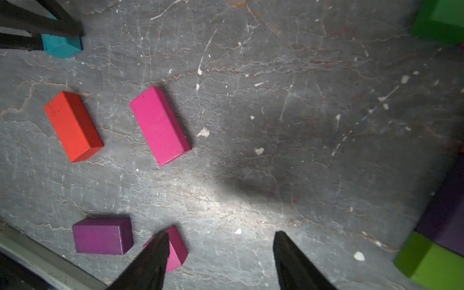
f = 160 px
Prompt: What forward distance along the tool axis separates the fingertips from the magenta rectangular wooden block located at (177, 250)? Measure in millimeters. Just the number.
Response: 33

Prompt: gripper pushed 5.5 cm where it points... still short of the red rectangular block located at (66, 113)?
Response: yes

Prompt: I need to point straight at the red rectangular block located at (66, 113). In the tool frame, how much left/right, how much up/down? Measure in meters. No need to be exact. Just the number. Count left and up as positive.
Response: (0.16, 0.04)

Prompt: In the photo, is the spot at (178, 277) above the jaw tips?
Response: no

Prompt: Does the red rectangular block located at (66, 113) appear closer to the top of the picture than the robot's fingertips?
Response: yes

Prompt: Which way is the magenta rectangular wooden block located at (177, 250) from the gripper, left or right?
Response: left

